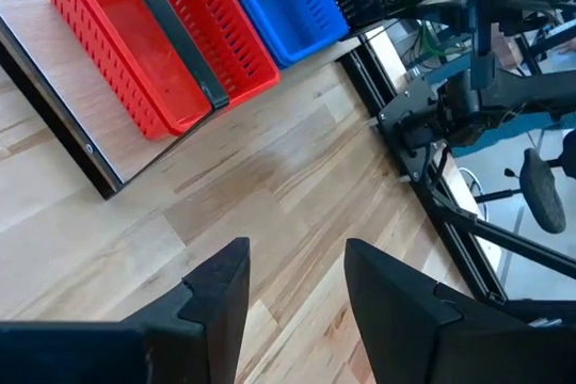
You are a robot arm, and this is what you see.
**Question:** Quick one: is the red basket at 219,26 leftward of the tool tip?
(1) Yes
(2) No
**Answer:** (1)

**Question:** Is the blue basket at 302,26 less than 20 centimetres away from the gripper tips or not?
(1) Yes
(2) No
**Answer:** (2)

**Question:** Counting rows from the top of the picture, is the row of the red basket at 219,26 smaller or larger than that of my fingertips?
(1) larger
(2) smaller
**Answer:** (2)

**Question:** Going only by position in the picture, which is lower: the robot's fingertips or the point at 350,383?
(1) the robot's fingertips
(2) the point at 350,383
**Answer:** (2)

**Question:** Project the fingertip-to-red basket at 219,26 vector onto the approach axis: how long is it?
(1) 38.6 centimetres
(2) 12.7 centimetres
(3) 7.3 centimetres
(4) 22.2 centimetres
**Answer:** (4)

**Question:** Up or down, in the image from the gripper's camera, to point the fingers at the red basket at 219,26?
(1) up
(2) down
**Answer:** (1)

